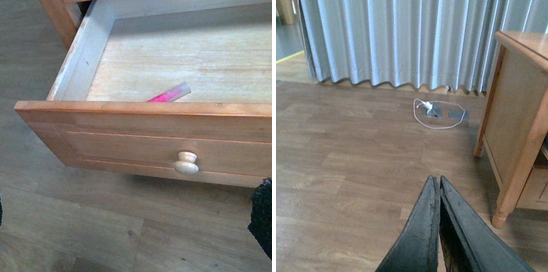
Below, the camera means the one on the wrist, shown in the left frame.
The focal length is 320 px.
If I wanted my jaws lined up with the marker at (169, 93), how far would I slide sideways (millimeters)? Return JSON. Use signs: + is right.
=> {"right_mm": 87}
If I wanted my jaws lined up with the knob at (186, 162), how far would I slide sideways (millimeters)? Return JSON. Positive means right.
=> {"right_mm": 82}
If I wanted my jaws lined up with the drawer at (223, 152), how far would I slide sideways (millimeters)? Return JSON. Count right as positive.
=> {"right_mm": 115}
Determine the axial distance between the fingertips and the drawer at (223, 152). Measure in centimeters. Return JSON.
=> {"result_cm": 17.3}
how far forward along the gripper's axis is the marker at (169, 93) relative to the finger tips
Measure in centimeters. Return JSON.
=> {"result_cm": 30.3}
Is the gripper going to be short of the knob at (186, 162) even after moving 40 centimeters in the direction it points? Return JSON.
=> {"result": false}
